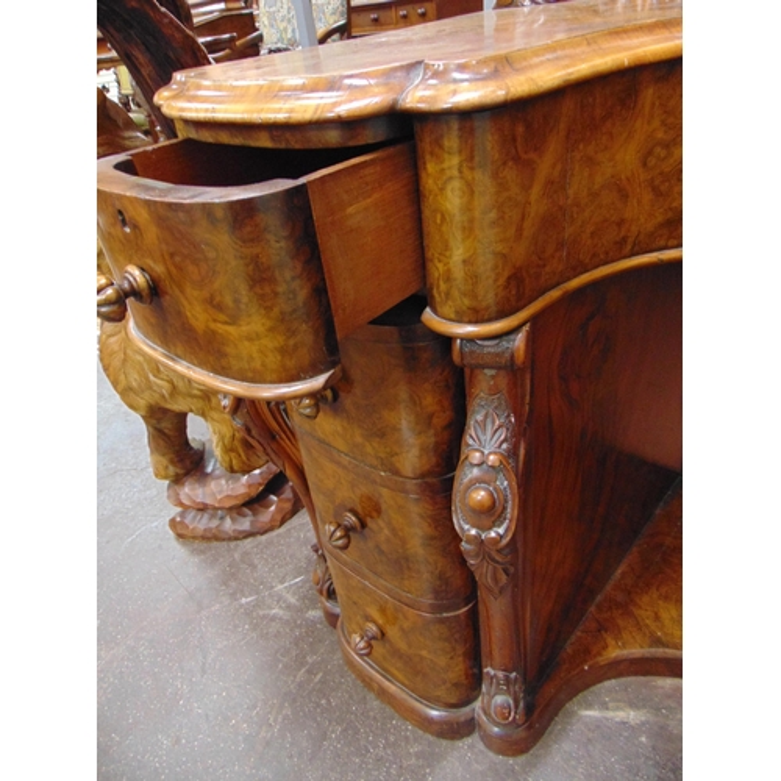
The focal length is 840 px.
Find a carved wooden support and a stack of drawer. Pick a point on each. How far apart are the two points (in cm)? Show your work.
Carved wooden support: pixel (494, 514), depth ≈ 105.2 cm
Stack of drawer: pixel (395, 511), depth ≈ 120.6 cm
Difference across the image ≈ 12.3 cm
Depth difference = 120.6 - 105.2 = 15.4 cm
Straight-line distance = √(difference across the image² + depth difference²) = √(12.3² + 15.4²) = 19.7 cm
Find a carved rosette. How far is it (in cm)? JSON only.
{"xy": [488, 492], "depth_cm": 104.0}
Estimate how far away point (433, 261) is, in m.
0.916
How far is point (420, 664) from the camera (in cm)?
135.6
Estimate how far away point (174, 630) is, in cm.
167.2
